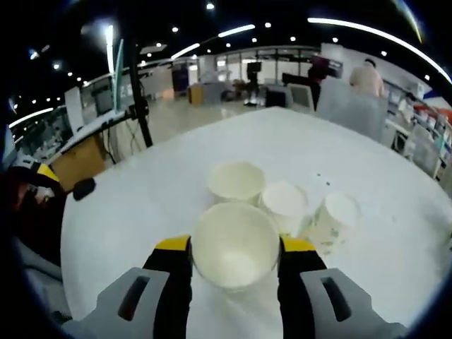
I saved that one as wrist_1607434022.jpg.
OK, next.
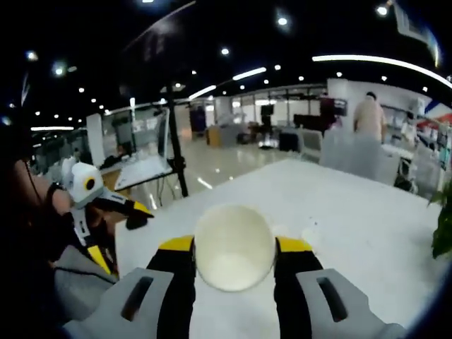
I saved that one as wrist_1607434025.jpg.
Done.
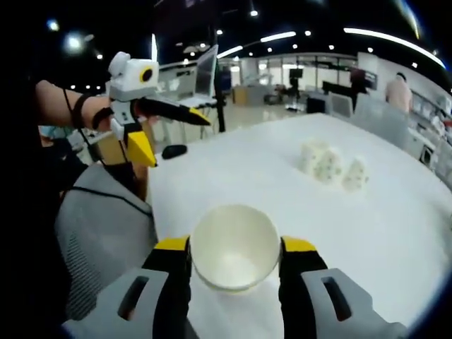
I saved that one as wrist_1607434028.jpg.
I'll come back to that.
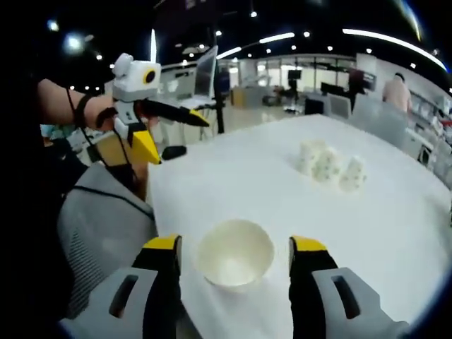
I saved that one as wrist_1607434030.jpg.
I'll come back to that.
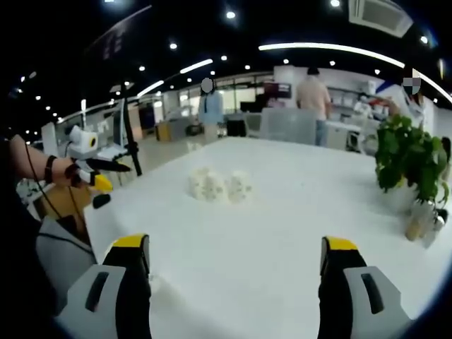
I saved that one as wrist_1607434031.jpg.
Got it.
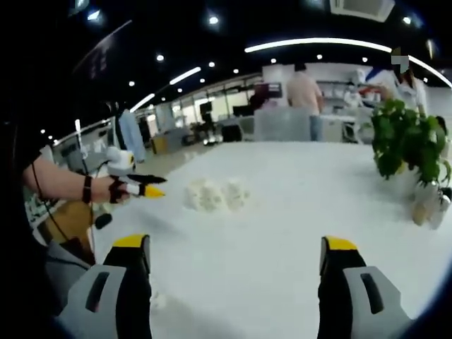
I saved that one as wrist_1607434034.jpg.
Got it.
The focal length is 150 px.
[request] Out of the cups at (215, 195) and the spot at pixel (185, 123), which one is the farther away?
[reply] The spot at pixel (185, 123).
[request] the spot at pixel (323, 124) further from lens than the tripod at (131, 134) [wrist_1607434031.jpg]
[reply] Yes.
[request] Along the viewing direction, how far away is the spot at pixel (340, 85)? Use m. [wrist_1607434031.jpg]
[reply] Approx. 3.236 m.
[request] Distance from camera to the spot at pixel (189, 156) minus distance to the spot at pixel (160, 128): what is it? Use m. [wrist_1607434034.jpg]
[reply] Approx. -1.146 m.
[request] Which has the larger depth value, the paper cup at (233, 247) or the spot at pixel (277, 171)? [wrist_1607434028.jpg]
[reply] The spot at pixel (277, 171).
